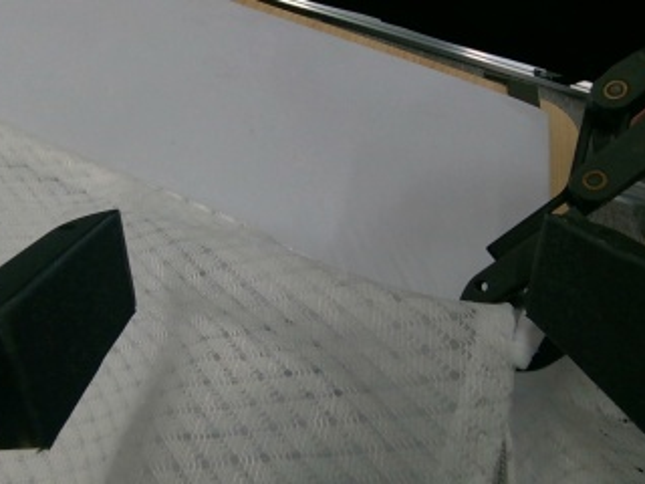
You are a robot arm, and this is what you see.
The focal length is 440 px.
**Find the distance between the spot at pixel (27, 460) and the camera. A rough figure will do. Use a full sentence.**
From the viewpoint of this photo, the spot at pixel (27, 460) is 12 cm away.

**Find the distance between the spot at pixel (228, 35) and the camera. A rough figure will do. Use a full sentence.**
From the viewpoint of this photo, the spot at pixel (228, 35) is 23 cm away.

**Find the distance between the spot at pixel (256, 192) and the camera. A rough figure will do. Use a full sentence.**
From the viewpoint of this photo, the spot at pixel (256, 192) is 19 cm away.

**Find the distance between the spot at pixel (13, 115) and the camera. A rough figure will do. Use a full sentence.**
From the viewpoint of this photo, the spot at pixel (13, 115) is 18 cm away.

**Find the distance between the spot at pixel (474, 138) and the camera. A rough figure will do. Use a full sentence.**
From the viewpoint of this photo, the spot at pixel (474, 138) is 23 cm away.

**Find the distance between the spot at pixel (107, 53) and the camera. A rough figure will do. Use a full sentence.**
From the viewpoint of this photo, the spot at pixel (107, 53) is 21 cm away.

